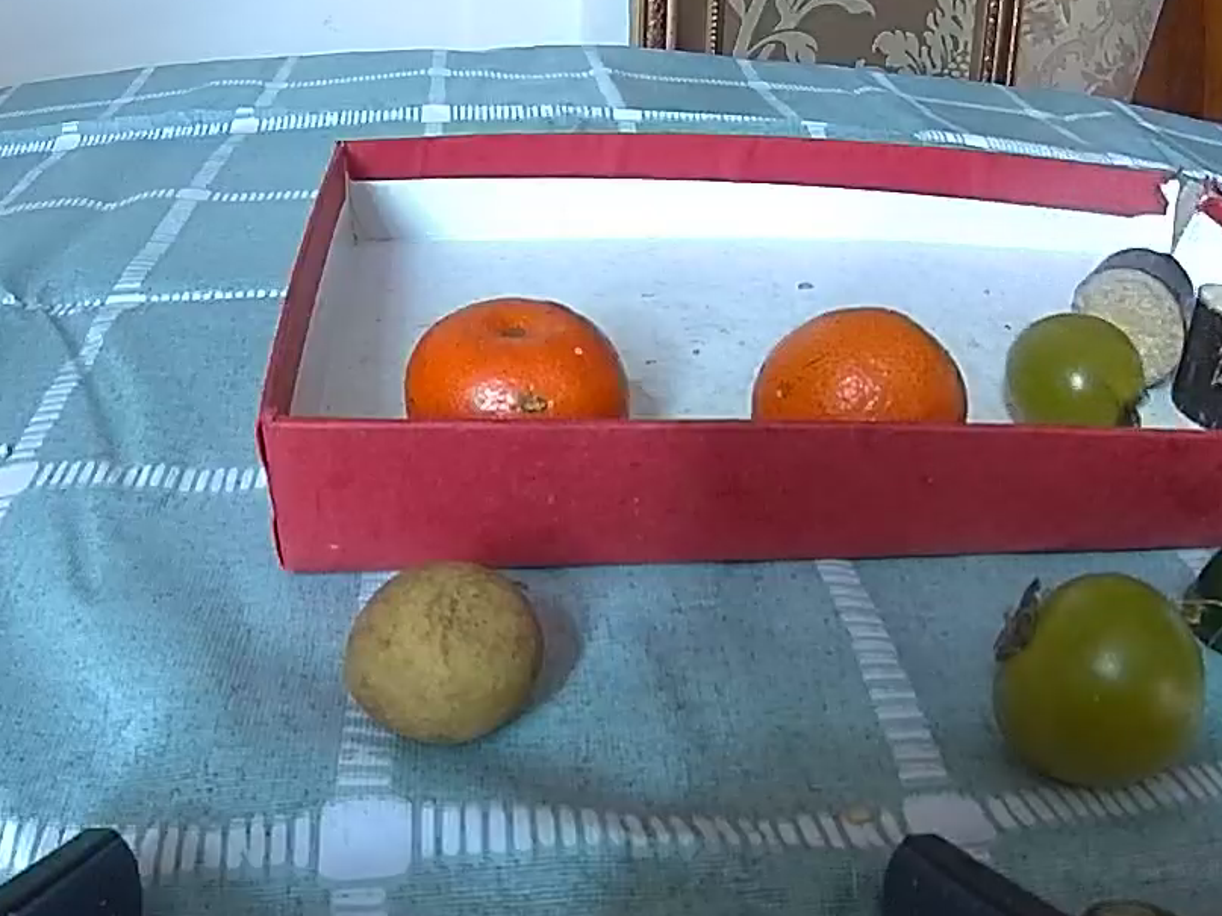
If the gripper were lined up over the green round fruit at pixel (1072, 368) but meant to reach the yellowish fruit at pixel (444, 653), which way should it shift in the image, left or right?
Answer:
left
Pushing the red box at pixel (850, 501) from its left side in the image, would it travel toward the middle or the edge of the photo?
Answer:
the edge
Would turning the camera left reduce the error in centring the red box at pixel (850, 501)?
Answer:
no
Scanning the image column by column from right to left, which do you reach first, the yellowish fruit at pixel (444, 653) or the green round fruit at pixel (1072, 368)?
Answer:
the green round fruit
